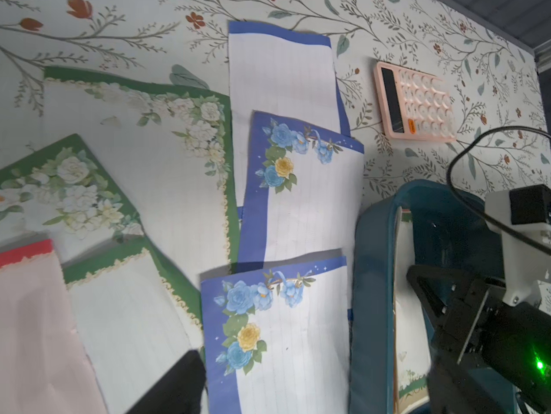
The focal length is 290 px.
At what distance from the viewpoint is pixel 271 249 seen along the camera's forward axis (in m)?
0.252

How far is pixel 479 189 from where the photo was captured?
383mm

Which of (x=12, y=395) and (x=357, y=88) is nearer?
(x=12, y=395)

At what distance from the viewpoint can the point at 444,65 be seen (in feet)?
1.289

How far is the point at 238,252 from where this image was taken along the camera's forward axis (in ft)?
0.796

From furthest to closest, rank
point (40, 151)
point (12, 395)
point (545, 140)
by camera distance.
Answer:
point (545, 140)
point (40, 151)
point (12, 395)

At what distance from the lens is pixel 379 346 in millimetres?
220

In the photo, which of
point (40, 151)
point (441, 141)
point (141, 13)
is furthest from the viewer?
point (441, 141)

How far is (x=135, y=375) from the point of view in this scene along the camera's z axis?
20.3cm

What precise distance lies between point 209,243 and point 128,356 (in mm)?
82

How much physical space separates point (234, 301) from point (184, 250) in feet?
0.167

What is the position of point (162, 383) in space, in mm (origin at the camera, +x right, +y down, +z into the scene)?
(-29, 43, 83)

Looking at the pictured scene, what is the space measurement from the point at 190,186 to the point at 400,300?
0.705 feet

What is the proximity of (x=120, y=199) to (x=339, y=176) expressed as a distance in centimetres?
18.1

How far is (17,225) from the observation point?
7.80 inches

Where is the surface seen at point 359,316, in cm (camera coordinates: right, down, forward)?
(7.6, 9.1, 25.4)

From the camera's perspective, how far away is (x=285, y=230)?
0.258 m

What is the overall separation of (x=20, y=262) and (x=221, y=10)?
23.3 centimetres

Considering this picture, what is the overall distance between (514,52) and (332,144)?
48.8 centimetres

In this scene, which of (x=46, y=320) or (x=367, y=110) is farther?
(x=367, y=110)

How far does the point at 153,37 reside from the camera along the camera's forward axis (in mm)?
245

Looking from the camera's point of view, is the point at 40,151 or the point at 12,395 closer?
the point at 12,395

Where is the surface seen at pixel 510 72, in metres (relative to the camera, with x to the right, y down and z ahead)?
(0.424, -0.227, 0.467)
